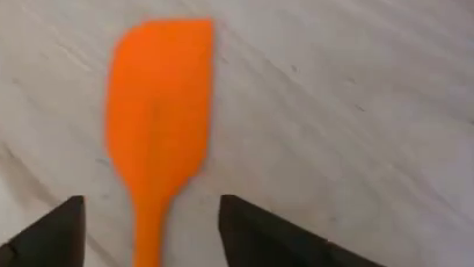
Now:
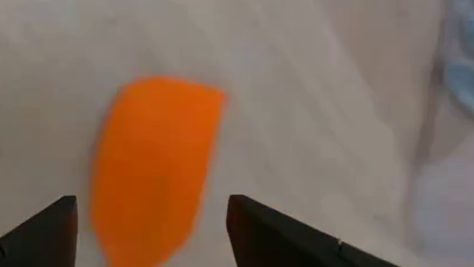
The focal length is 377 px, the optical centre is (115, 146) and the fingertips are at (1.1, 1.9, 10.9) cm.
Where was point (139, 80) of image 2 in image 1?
[132, 28]
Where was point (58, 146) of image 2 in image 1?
[79, 96]
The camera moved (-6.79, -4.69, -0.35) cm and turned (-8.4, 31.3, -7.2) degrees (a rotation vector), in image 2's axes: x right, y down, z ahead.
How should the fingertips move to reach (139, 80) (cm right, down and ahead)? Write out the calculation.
Match in image 1: (132, 28)
Lens distortion: small
Without the rotation = (132, 28) rotated by (8.4, -31.3, 7.2) degrees = (-74, -69)
Parallax in x = -74 - 139 = -213 px
Pixels from centre = -74 - 115 = -189 px
Depth = (focal length · move right - pixels from centre · move ahead) / parallax = (377 · (-6.79) - (-189) · (-0.35)) / (-213) = (-2559.83 - 66.15) / (-213) = -2625.98 / (-213) = 12.3 cm
Right of the camera = (x - centre x) · depth / focal length = (139 - 115) · 12.3 / 377 = 0.8 cm
Down from the camera = (y - centre y) · depth / focal length = (80 - 146) · 12.3 / 377 = -2.2 cm
Offset = (right, down, depth) - fingertips = (0.8, -2.2, 12.3) - (1.1, 1.9, 10.9) = (-0.3, -4.1, 1.4) cm
Would closing now pinch that exact spot? no
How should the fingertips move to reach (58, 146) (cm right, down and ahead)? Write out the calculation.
Match in image 1: (79, 96)
Lens distortion: small
Without the rotation = (79, 96) rotated by (8.4, -31.3, 7.2) degrees = (-159, -4)
Parallax in x = -159 - 58 = -217 px
Pixels from centre = -159 - 115 = -274 px
Depth = (focal length · move right - pixels from centre · move ahead) / parallax = (377 · (-6.79) - (-274) · (-0.35)) / (-217) = (-2559.83 - 95.9) / (-217) = -2655.73 / (-217) = 12.2 cm
Right of the camera = (x - centre x) · depth / focal length = (58 - 115) · 12.2 / 377 = -1.8 cm
Down from the camera = (y - centre y) · depth / focal length = (146 - 146) · 12.2 / 377 = 0.0 cm
Offset = (right, down, depth) - fingertips = (-1.8, 0.0, 12.2) - (1.1, 1.9, 10.9) = (-2.9, -1.9, 1.3) cm
Would closing now pinch that exact spot? no
